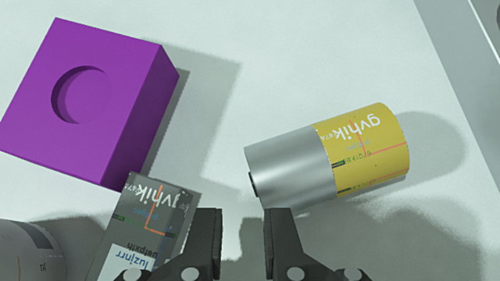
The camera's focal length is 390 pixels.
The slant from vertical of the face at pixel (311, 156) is 90 degrees.
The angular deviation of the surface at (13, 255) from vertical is 0 degrees.
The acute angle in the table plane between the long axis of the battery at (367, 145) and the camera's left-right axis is 18 degrees.
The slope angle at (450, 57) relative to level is 90 degrees.
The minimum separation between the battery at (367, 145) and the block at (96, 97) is 5 centimeters.
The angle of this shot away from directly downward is 18 degrees.
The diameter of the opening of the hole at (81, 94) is 3 centimeters.
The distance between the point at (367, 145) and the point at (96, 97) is 12 centimeters.
